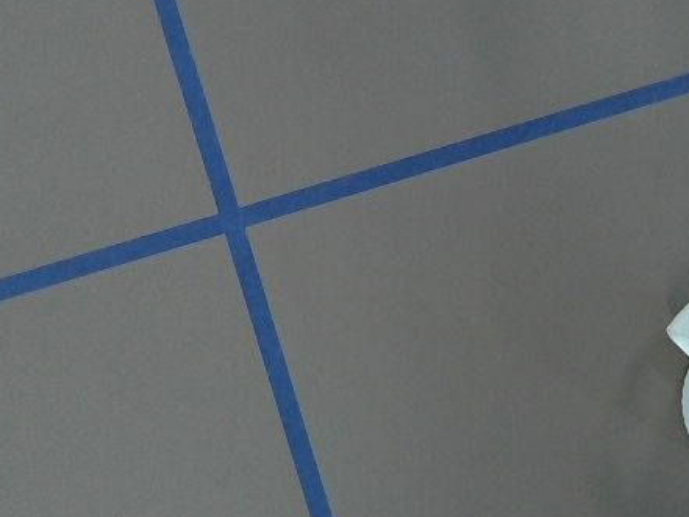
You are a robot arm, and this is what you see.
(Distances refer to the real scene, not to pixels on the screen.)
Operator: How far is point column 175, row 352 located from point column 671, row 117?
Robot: around 25.8 centimeters
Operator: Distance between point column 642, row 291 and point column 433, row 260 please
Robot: around 10.3 centimeters
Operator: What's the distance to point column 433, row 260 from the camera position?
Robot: around 33.8 centimeters
